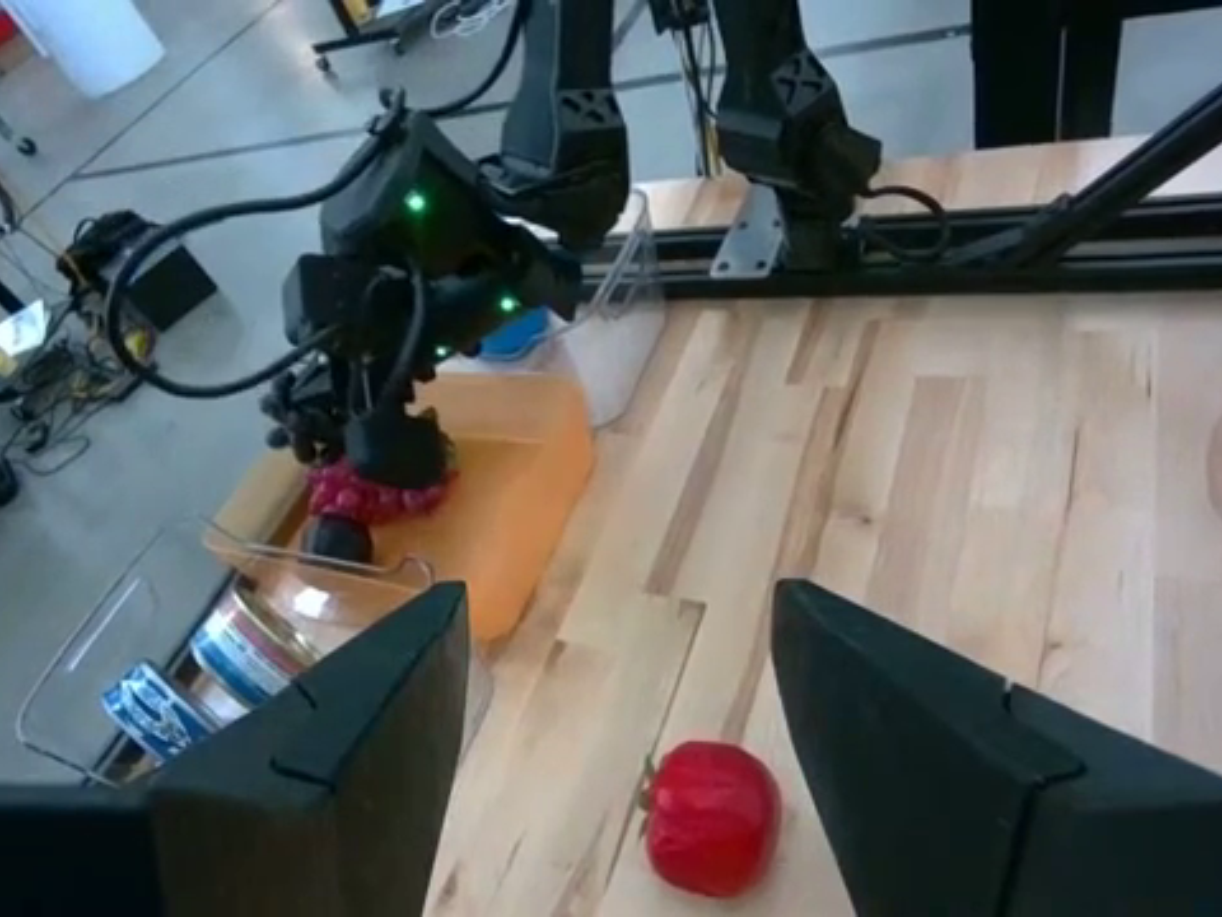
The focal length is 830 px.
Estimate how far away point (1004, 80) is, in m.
0.798
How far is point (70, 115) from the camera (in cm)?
537.9
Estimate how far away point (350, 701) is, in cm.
7.1
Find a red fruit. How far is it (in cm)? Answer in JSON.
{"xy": [709, 793], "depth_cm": 36.9}
